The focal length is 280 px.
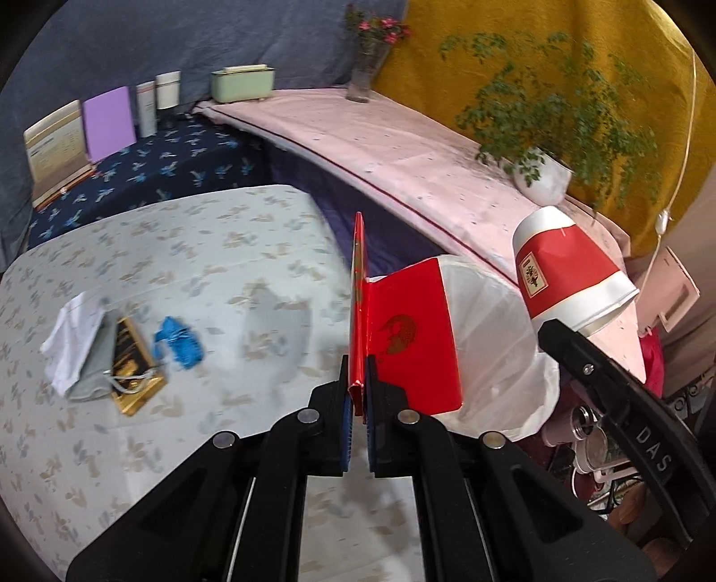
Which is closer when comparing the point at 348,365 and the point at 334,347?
the point at 348,365

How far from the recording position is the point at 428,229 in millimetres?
410

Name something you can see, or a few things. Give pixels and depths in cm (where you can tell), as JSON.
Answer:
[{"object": "black-and-gold flat packet", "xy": [134, 376], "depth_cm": 17.6}, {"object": "white plastic bag", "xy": [501, 358], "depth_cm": 38.9}, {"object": "worktop", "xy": [188, 251], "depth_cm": 29.8}, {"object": "crumpled white paper", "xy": [72, 336]}, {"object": "small blue wrapper", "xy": [179, 343], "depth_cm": 21.1}, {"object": "folded glossy red card packet", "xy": [403, 331], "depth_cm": 12.6}]

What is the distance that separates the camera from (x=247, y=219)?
35.7cm

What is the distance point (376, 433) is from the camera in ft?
0.232

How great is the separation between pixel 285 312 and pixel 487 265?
291 millimetres

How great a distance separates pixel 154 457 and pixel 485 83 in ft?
3.890

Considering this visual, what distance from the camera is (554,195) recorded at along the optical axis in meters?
0.550

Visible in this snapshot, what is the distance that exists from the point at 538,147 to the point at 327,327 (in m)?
0.687

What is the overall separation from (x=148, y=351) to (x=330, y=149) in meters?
0.444

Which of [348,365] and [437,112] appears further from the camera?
[437,112]

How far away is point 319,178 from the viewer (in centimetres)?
68.4

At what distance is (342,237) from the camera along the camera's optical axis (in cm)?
77.2

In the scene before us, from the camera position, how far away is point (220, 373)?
21.8cm

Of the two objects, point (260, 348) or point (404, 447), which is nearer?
point (404, 447)

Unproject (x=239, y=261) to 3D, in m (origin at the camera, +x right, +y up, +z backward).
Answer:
(-0.142, 0.034, -0.305)

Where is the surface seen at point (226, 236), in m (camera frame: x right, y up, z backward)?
(-0.173, 0.071, -0.327)

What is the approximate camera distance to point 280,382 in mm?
227
